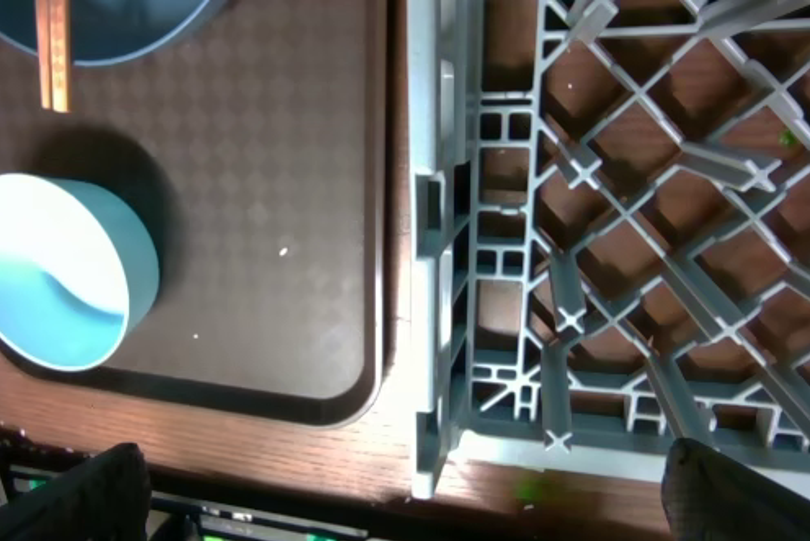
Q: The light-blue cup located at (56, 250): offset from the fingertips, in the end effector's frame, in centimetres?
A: 22.6 left, 4.9 down and 25.5 forward
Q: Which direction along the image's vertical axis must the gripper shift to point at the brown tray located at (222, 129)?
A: up
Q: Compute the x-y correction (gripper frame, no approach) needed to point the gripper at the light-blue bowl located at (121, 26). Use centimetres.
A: 14.8 left and 8.3 up
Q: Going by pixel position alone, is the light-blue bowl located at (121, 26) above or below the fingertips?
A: above
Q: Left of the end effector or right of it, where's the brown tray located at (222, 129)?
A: left
